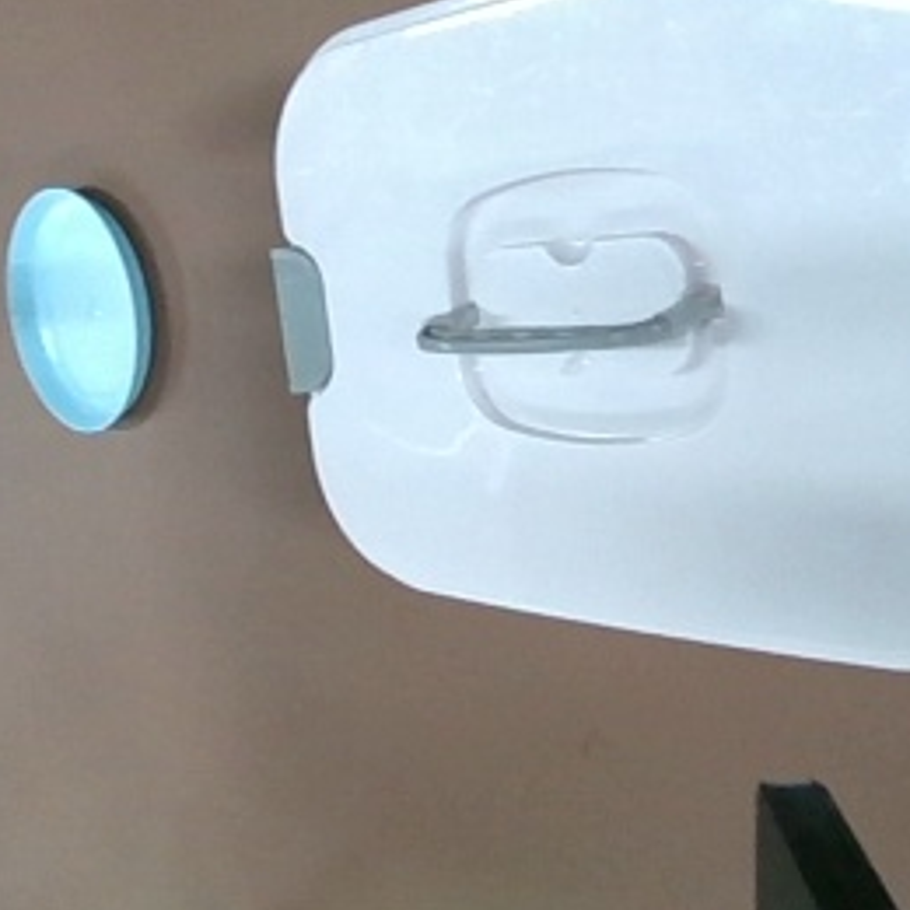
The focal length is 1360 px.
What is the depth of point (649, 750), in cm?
69.8
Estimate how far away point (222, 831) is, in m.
1.014
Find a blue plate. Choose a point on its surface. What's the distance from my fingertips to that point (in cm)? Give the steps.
Where the fingertips would meet: at (357, 810), depth ≈ 16.4 cm
Blue plate: at (82, 306), depth ≈ 101.7 cm
Forward = object depth - fingertip depth = 101.7 - 16.4 = 85.3 cm
Right of the fingertips ≈ -26.2 cm
Down from the fingertips ≈ -6.8 cm
Straight-line distance = sqrt(forward^2 + right^2 + down^2) = sqrt(85.3^2 + (-26.2)^2 + (-6.8)^2) = 89.5 cm
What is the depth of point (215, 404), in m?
0.931
